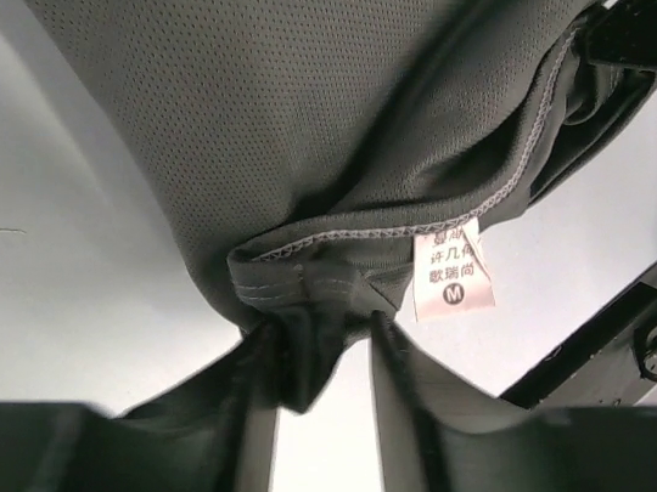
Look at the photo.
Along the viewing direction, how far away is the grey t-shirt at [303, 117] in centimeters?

about 11.6 cm

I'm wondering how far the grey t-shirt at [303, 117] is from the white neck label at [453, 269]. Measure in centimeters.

about 6.8 cm

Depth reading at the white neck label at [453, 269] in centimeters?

about 14.9 cm

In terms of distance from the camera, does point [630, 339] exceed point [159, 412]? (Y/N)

Y

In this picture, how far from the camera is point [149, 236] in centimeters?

about 15.5 cm

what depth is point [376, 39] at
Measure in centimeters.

about 11.6 cm

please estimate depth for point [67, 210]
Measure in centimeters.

about 14.1 cm

